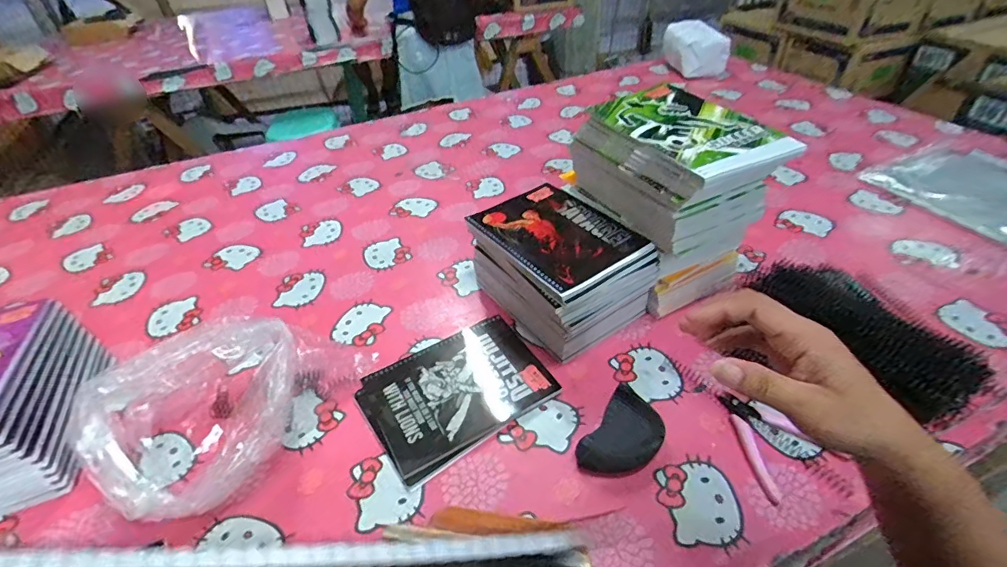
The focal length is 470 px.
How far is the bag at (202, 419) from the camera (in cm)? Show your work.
Edge pixels: (102, 495), (375, 355)
Real size ≈ 32.9 cm
Size in pixels = sqrt((375 - 102)^2 + (495 - 355)^2) = 307 px
Distance from the camera = focal length * real size / size in pixels = 470 * 32.9 / 307 = 50.4 cm
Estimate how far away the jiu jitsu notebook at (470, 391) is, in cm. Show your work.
Edge pixels: (379, 442), (526, 344)
Real size ≈ 20.9 cm
Size in pixels = sqrt((526 - 379)^2 + (442 - 344)^2) = 177 px
Distance from the camera = focal length * real size / size in pixels = 470 * 20.9 / 177 = 55.5 cm
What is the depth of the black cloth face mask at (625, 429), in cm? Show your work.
Edge pixels: (639, 396), (587, 472)
Real size ≈ 9.7 cm
Size in pixels = sqrt((639 - 587)^2 + (472 - 396)^2) = 92 px
Distance from the camera = focal length * real size / size in pixels = 470 * 9.7 / 92 = 49.6 cm
